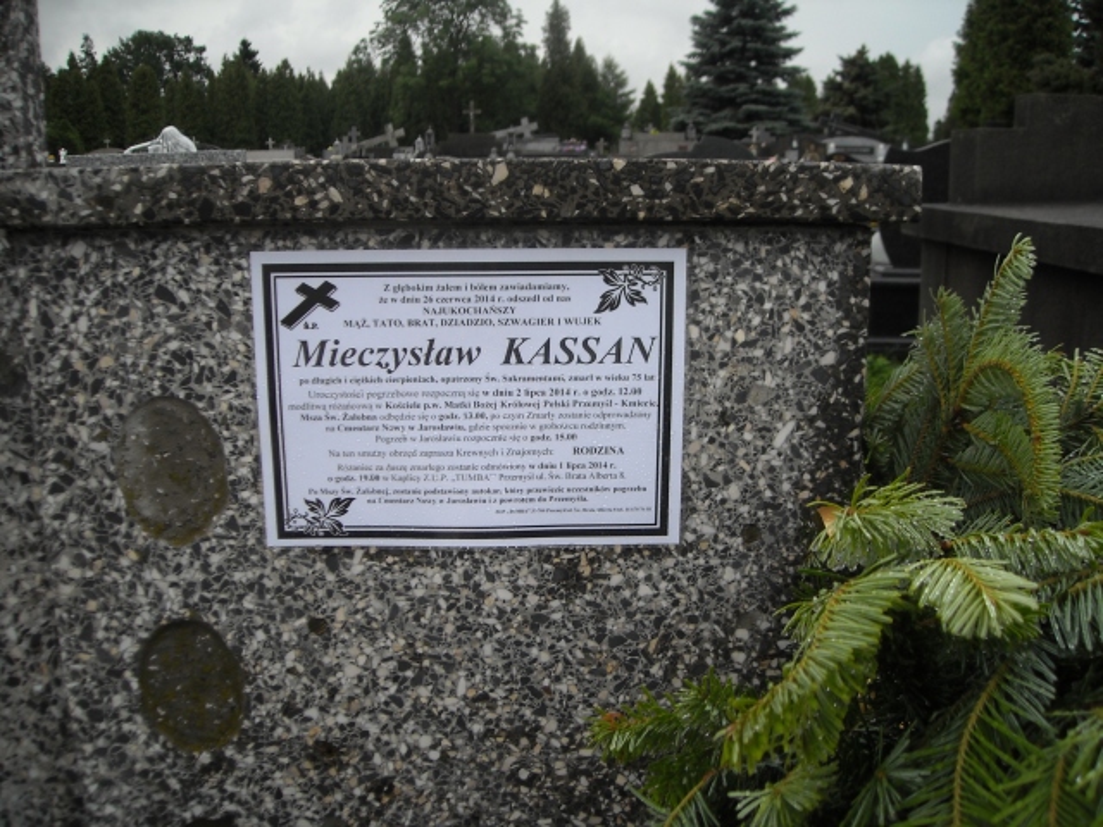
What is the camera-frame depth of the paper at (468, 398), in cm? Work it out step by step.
Opposite edges: (257, 398), (682, 398)
Physical size across the view ≈ 29.8 cm
Size in pixels = 682 − 257 = 425 px
Focal length ≈ 1110 px
Distance from the camera = focal length × physical size / size in pixels = 1110 × 29.8 / 425 = 77.8 cm
